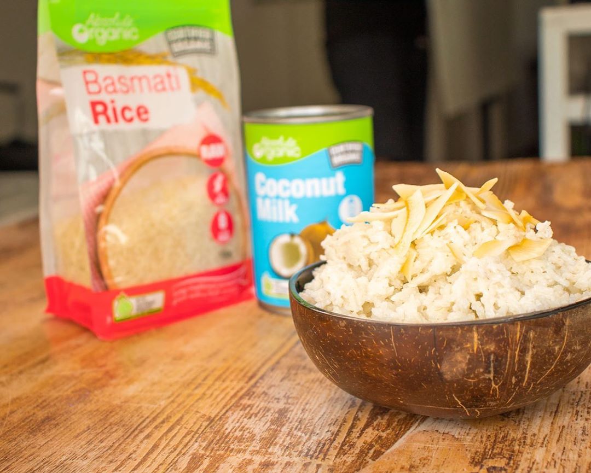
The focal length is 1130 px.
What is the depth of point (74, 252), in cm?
64.9
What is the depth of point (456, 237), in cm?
49.1
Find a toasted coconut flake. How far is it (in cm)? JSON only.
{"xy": [412, 221], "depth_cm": 49.7}
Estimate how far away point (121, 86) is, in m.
0.627
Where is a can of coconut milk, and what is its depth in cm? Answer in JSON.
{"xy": [303, 186], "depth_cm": 62.2}
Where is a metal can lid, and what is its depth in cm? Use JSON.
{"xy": [308, 115], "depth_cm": 64.0}
